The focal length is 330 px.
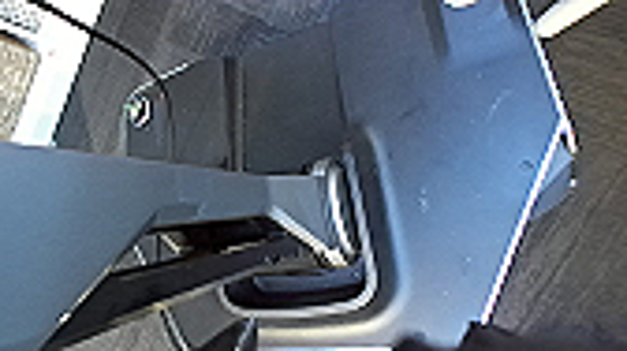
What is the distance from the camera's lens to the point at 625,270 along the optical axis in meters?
0.561
